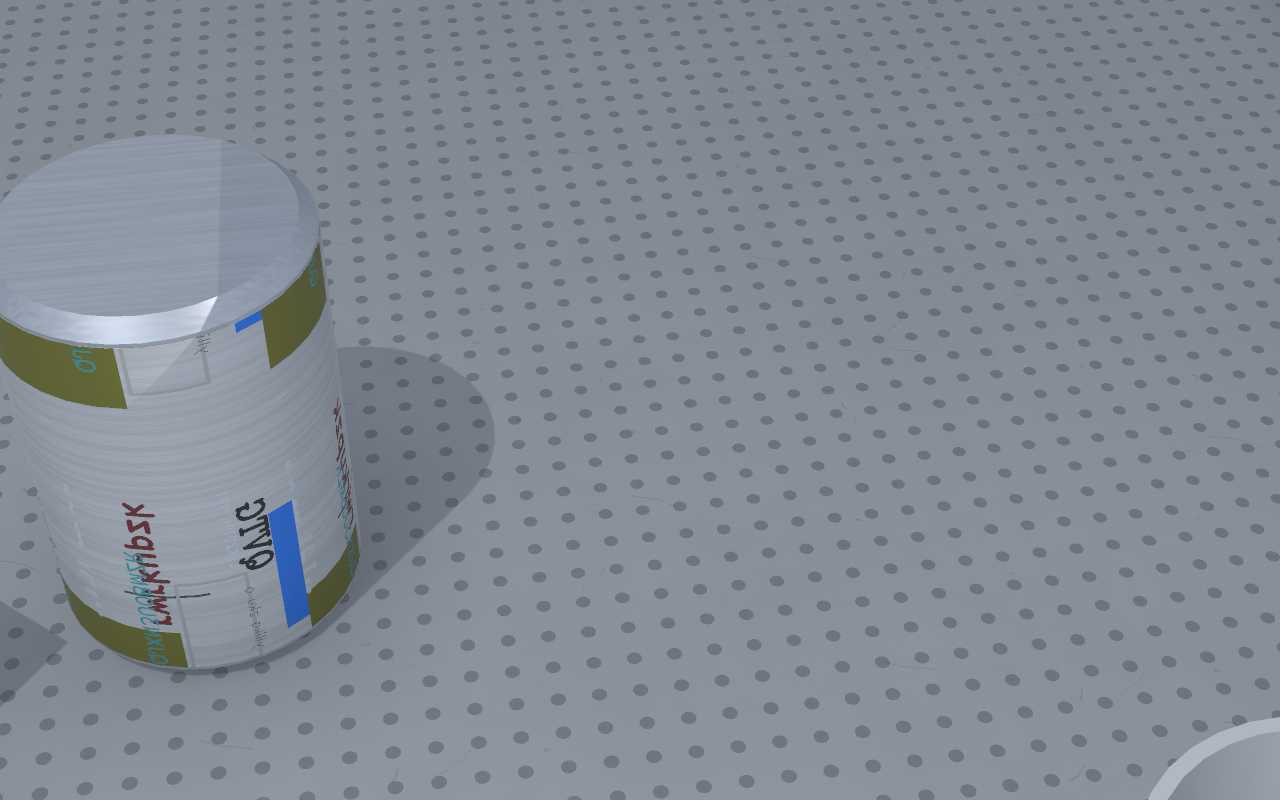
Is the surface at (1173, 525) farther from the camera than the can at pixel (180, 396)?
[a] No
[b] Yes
[b]
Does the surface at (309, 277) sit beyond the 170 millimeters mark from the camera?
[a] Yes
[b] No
[a]
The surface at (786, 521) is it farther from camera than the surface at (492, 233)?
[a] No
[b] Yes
[a]
